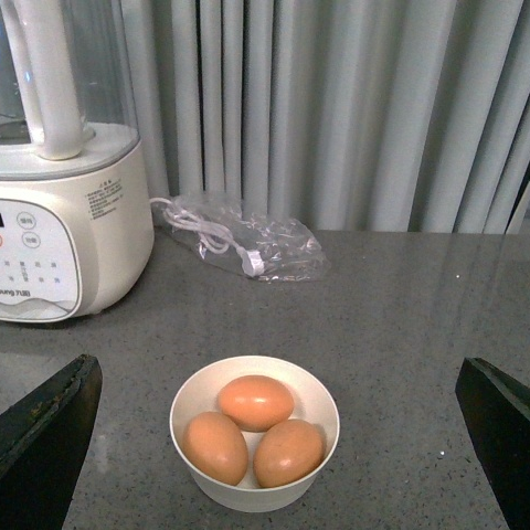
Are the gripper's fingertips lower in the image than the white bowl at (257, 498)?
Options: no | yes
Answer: no
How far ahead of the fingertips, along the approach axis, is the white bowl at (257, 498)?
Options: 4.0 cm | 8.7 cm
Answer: 8.7 cm
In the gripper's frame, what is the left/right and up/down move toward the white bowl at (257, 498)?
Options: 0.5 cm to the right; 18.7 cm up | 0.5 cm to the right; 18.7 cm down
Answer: 0.5 cm to the right; 18.7 cm down
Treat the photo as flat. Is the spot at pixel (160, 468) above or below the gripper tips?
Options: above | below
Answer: below
